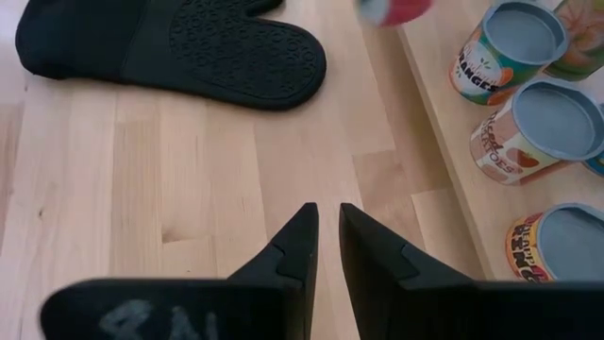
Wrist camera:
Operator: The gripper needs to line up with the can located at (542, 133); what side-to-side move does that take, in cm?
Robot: Right by 15.7 cm.
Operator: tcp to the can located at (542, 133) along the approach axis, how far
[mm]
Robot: Around 112 mm.
